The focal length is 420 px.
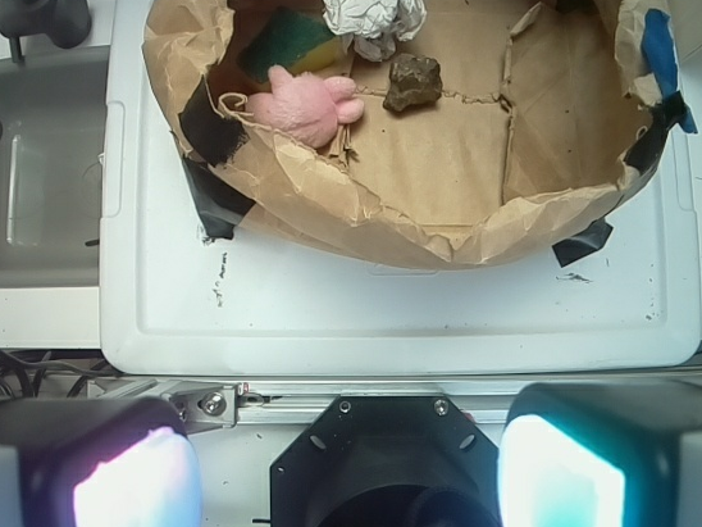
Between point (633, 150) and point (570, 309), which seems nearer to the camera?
point (633, 150)

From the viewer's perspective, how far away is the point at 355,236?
16.3 cm

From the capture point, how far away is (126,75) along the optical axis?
28.1cm

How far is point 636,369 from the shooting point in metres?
0.27

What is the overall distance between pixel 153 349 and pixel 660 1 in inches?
13.20

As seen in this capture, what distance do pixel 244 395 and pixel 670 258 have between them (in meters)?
0.30

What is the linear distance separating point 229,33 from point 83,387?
0.831 ft

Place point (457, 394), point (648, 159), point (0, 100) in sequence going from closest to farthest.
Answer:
point (648, 159) → point (457, 394) → point (0, 100)

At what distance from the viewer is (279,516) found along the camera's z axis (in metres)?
0.24

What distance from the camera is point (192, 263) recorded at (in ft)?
0.90

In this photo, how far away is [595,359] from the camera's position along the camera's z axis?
269 millimetres

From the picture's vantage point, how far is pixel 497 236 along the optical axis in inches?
6.25

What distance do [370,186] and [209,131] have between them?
0.13 metres

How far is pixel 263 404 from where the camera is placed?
268mm

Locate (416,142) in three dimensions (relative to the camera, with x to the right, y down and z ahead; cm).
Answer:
(4.3, -7.7, 27.4)

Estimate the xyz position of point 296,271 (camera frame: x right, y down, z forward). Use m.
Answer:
(-0.035, 0.005, 0.273)

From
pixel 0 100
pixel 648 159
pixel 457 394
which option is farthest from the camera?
pixel 0 100

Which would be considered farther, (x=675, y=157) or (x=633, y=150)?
(x=675, y=157)

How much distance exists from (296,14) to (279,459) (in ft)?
0.89

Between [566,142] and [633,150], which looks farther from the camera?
[566,142]

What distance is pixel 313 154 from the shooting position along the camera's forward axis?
0.15 metres

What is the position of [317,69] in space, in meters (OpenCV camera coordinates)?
(-0.022, -0.127, 0.276)

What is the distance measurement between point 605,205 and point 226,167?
0.15m
